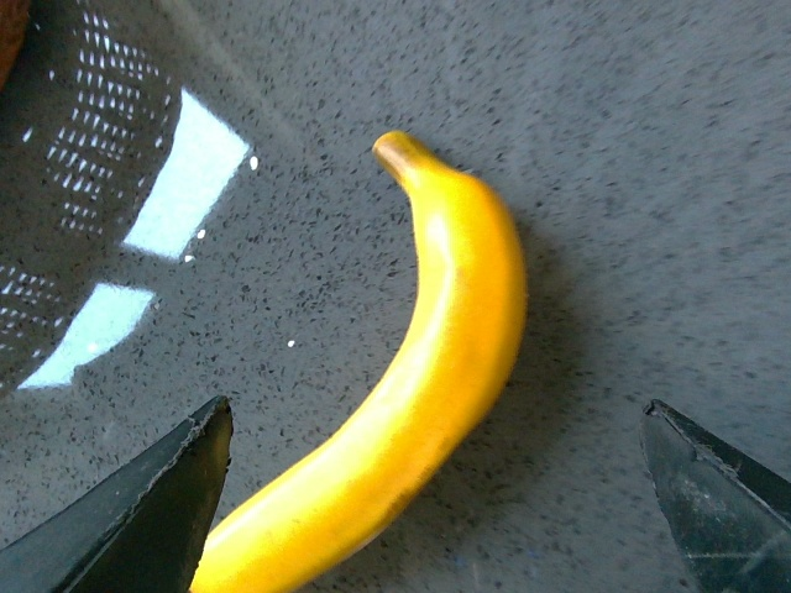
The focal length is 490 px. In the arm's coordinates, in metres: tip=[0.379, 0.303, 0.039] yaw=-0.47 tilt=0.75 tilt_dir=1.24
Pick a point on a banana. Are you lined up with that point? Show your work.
Banana: pixel (330, 503)
Where the gripper would land, going straight down: (440, 411)
Offset right in the image ≈ -0.033 m
Offset up in the image ≈ -0.028 m
Image right, in the arm's axes = (cos(yaw), sin(yaw)) = (cos(-0.47), sin(-0.47)) = (0.892, -0.453)
Image up, in the arm's axes = (-sin(yaw), cos(yaw)) = (0.453, 0.892)
Move = offset right × image right + offset up × image up = -0.033 × (0.892, -0.453) + (-0.028) × (0.453, 0.892) = (-0.042, -0.010) m
Target = tip + move = (0.379, 0.303) + (-0.042, -0.010) = (0.337, 0.293) m
Length of the move = √((-0.042)² + (-0.010)²) = 0.043 m
Lined up (within 0.02 m)? 0.043 ≥ 0.02, so no
